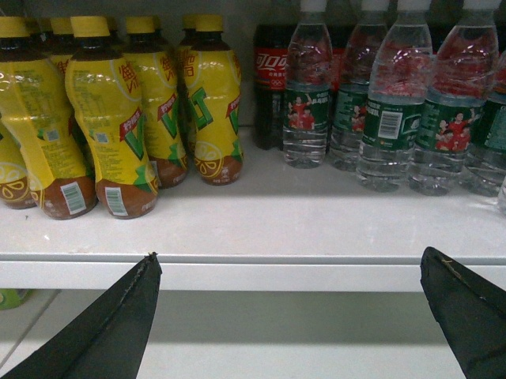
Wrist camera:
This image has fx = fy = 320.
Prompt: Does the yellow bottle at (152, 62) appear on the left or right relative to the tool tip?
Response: Left

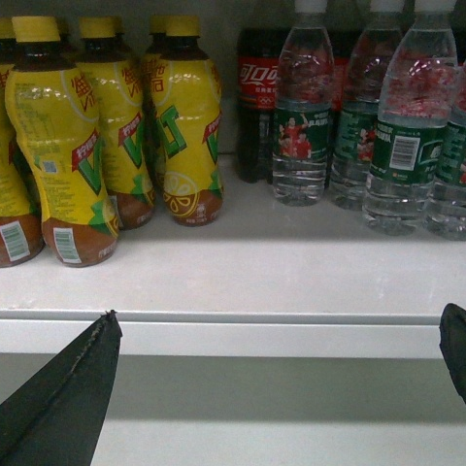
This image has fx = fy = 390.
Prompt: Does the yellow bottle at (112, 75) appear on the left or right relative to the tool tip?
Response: Left

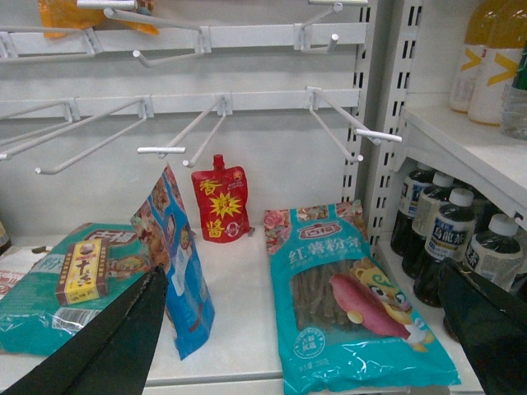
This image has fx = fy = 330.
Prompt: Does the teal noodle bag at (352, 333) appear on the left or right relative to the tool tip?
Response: Right

